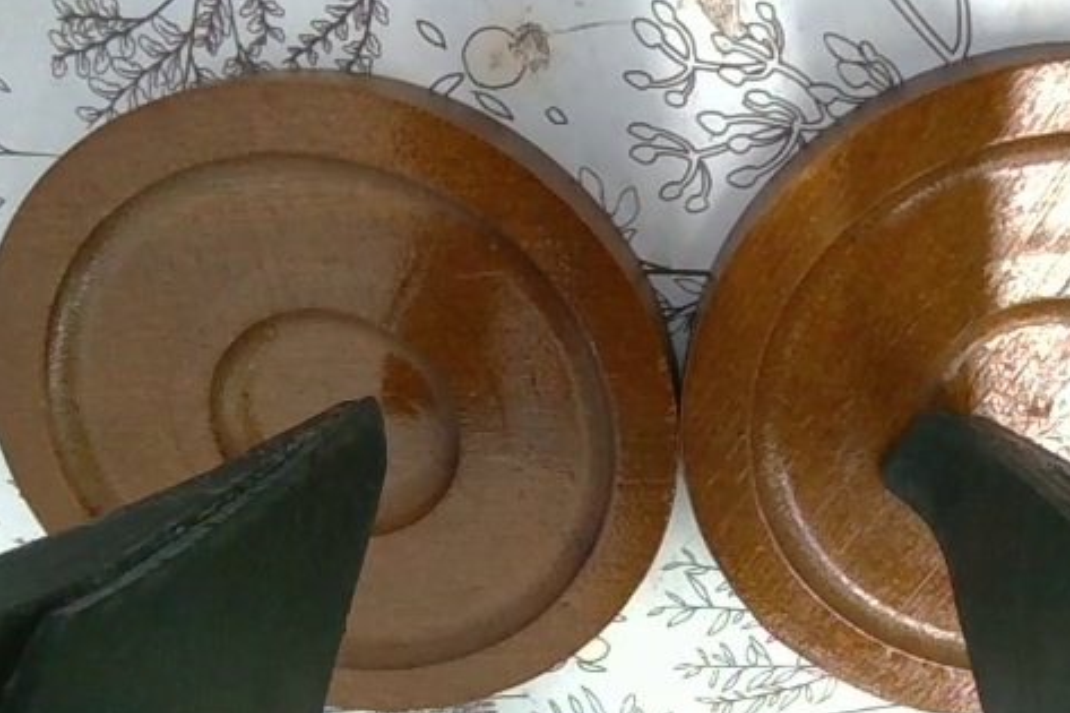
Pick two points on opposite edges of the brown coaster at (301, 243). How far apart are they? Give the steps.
Physical size ≈ 10.6 cm
Edge pixels: (37, 184), (653, 556)
Apparent size = √((653 − 37)² + (556 − 184)²) = 720 px
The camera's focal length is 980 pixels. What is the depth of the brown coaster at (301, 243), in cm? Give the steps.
Depth = focal length × physical size / apparent size = 980 × 10.6 / 720 = 14.4 cm
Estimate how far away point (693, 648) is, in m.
0.175
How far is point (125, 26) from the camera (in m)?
0.140
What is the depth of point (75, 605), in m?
0.073
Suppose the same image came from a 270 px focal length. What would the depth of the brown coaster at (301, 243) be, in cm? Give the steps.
Depth = focal length × physical size / apparent size = 270 × 10.6 / 720 = 4.0 cm
